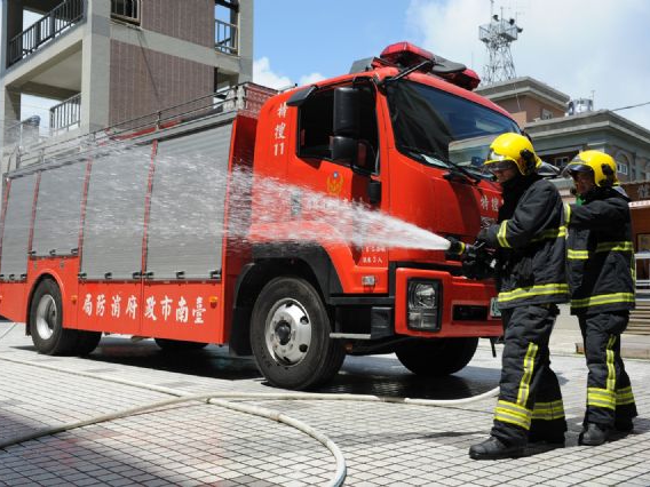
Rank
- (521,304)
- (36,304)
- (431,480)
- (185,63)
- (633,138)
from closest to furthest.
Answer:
1. (431,480)
2. (521,304)
3. (36,304)
4. (185,63)
5. (633,138)

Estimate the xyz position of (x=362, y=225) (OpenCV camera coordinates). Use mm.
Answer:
(312, -149, 6001)

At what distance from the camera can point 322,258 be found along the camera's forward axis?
622 centimetres

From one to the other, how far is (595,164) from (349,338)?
239cm

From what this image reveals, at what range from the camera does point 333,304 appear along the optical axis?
6.09m

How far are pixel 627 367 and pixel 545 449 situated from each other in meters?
5.80

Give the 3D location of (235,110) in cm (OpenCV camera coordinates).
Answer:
(-92, -136, 728)

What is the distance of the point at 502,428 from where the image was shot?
4193 millimetres

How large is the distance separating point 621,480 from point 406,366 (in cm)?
466

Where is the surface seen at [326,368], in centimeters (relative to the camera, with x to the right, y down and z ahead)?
(1, 110, 625)

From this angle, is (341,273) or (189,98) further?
(189,98)

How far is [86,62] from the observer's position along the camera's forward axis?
61.0ft

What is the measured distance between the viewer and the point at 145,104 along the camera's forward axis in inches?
784

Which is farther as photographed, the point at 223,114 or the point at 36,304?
the point at 36,304

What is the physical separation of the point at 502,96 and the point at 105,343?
2064cm

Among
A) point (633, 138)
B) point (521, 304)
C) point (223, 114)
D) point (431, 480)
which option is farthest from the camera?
point (633, 138)

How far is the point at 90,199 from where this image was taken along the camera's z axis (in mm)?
9336

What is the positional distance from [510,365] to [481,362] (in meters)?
5.94

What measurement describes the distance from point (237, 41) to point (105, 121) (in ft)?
18.4

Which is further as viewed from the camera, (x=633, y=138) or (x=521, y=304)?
(x=633, y=138)

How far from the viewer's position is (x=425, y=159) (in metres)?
5.89

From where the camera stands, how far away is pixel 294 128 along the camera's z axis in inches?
263

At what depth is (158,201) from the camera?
8070 mm
